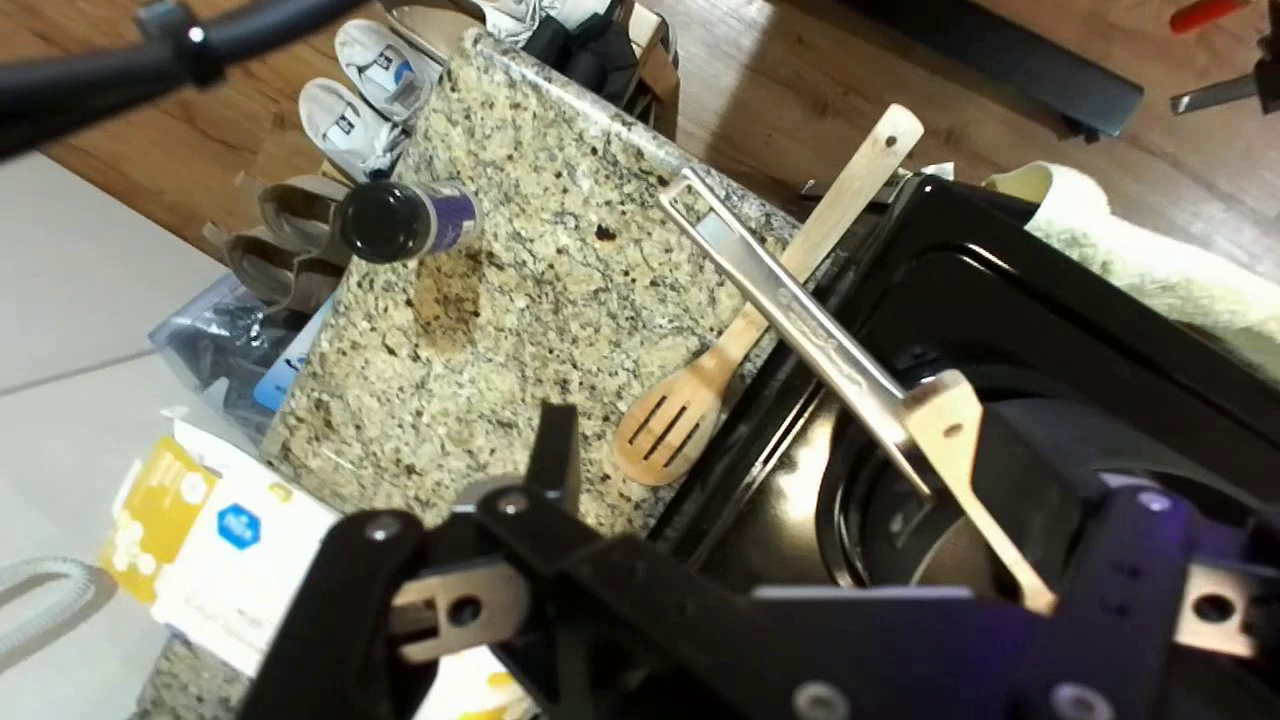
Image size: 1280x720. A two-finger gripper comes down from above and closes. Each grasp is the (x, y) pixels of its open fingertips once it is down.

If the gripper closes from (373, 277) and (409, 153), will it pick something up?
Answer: Yes

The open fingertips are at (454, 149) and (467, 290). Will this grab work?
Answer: No

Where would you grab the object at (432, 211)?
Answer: [[390, 162], [406, 278]]

